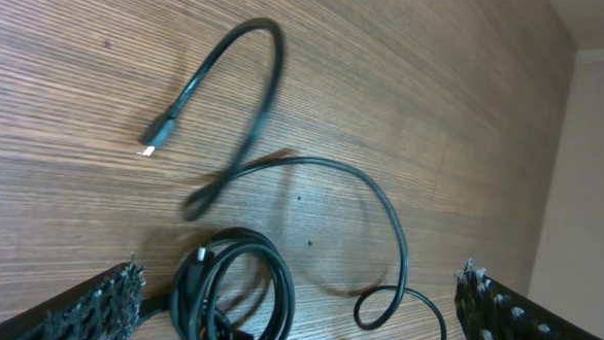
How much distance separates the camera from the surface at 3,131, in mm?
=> It's about 161 mm away.
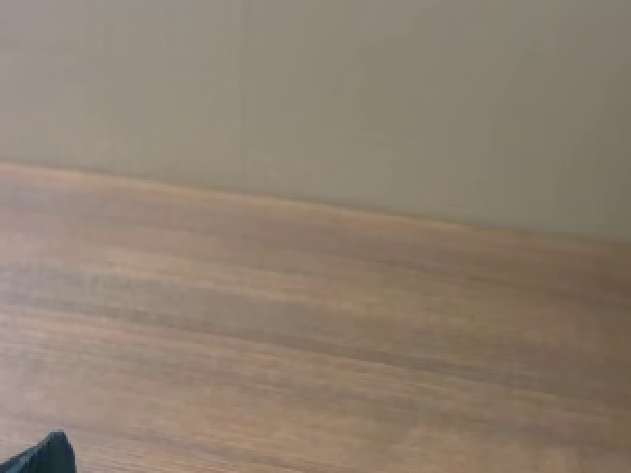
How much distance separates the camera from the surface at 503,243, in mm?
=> It's about 590 mm away.
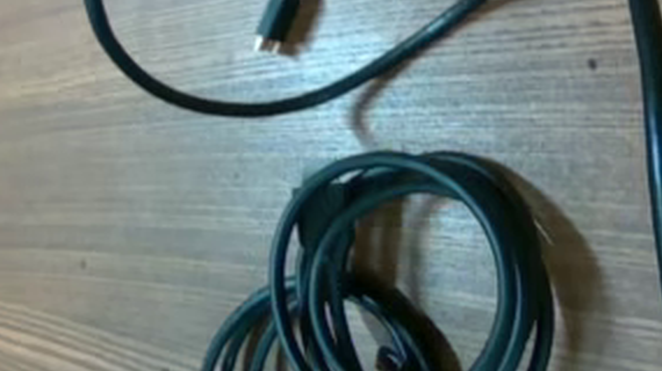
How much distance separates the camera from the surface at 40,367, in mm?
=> It's about 418 mm away.
